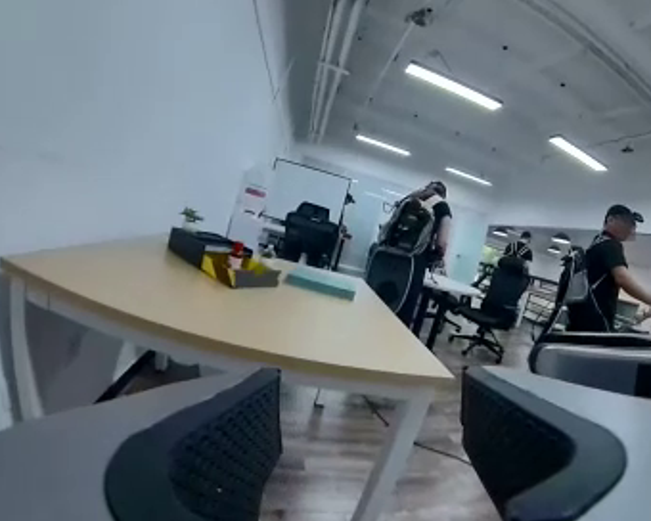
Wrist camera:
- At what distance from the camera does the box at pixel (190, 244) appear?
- 3.2 ft.
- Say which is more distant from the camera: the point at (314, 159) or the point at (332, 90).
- The point at (314, 159).
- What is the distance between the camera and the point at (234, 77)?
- 5.5 ft.
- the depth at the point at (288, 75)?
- 10.9 ft.
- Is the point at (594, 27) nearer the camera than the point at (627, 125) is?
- Yes.
